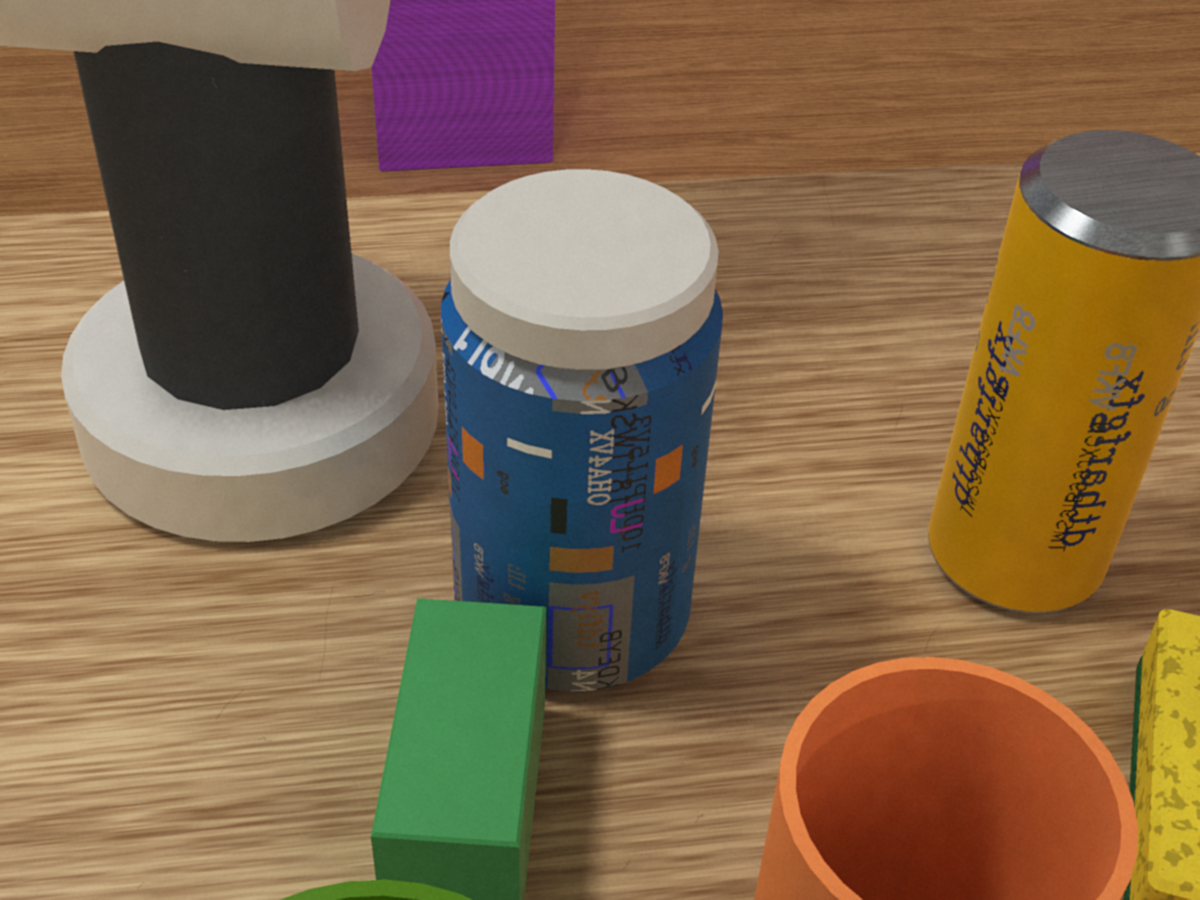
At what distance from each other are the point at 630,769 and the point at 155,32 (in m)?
0.22

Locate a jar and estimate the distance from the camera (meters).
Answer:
(581, 412), 0.347 meters

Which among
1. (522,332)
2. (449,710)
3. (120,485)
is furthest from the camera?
(120,485)

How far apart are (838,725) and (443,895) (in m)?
0.10

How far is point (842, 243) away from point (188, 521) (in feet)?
0.88

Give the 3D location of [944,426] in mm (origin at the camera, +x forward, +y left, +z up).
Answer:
(508, -113, 8)

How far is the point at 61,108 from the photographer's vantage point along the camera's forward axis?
6.414ft

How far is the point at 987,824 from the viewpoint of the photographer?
33.5cm

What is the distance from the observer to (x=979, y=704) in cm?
31.4

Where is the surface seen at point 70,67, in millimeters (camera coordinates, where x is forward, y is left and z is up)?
(2029, 696, 503)

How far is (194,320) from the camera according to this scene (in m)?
0.43

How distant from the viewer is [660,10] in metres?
2.20

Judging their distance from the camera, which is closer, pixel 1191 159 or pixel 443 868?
pixel 443 868

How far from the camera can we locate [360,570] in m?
0.45

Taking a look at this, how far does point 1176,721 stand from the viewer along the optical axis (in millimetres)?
391

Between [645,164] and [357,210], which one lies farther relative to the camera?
[645,164]

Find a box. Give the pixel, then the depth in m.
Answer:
(464,750), 0.356 m

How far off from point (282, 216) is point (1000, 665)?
0.23 m

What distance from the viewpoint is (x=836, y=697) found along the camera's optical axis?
0.994 feet
